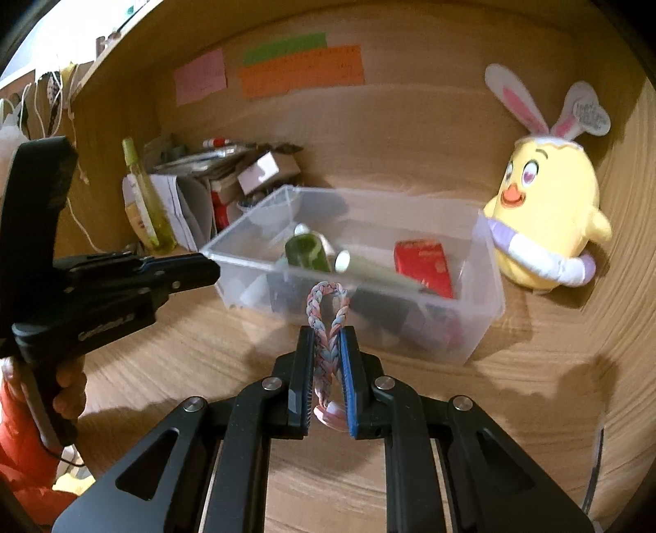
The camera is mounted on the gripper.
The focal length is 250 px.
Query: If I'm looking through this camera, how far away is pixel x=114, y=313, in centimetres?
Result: Around 8.5 cm
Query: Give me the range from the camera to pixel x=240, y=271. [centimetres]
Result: Around 21.5 cm
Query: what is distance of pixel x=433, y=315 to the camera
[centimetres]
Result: Around 15.7 cm
